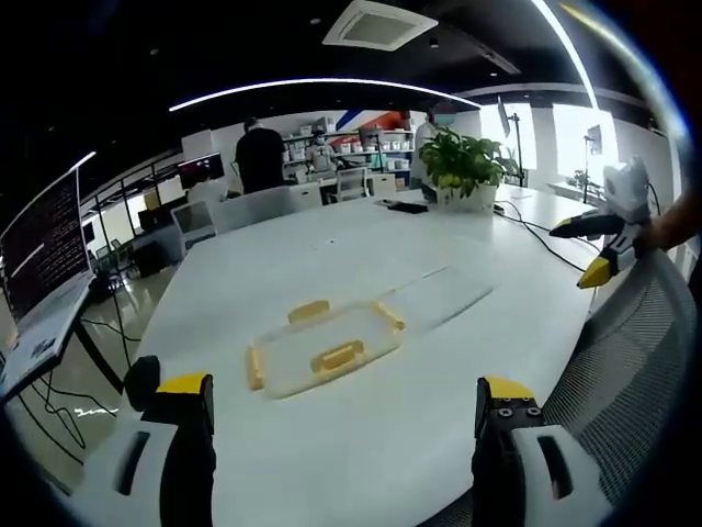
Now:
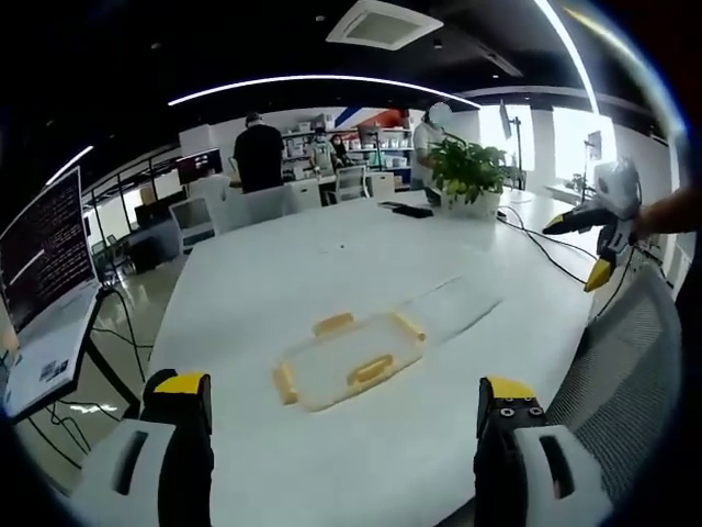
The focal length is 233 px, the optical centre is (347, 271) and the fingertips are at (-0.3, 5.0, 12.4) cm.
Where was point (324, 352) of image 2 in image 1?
[297, 340]
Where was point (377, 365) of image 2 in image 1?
[344, 351]
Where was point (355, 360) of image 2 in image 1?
[324, 346]
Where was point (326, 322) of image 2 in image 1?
[301, 309]
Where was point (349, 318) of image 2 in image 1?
[325, 306]
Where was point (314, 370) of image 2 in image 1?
[284, 357]
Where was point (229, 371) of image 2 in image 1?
[205, 358]
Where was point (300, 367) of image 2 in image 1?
[269, 353]
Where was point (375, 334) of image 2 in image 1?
[353, 322]
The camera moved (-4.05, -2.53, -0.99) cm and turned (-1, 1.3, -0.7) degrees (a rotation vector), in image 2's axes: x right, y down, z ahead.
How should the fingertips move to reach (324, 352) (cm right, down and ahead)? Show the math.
Match in image 1: (297, 340)
Lens distortion: small
Corrected for the turn = (297, 340) rotated by (1, -1.3, 0.7) degrees = (291, 335)
Shift in x = 291 − 324 = -33 px
Pixels from centre = 291 − 347 = -56 px
Depth = (focal length × move right − pixels from centre × move ahead) ÷ shift = (233 × (-4.05) − (-56) × (-0.99)) ÷ (-33) = (-943.65 − 55.44) ÷ (-33) = -999.09 ÷ (-33) = 30.3 cm
Right of the camera ≈ -3.2 cm
Down from the camera ≈ 11.1 cm
Offset = (right, down, depth) − fingertips = (-3.2, 11.1, 30.3) − (-0.3, 5.0, 12.4) = (-2.9, 6.1, 17.9) cm
Would closing now pinch that exact spot? no
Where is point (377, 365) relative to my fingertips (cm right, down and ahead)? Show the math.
Match in image 1: (344, 351)
Lens distortion: too large to triangulate
Estimated depth ≈ 23.6 cm
Right of the camera ≈ 3.3 cm
Down from the camera ≈ 10.1 cm
Offset = (right, down, depth) − fingertips = (3.3, 10.1, 23.6) − (-0.3, 5.0, 12.4) = (3.6, 5.1, 11.2) cm
Would closing now pinch that exact spot? no
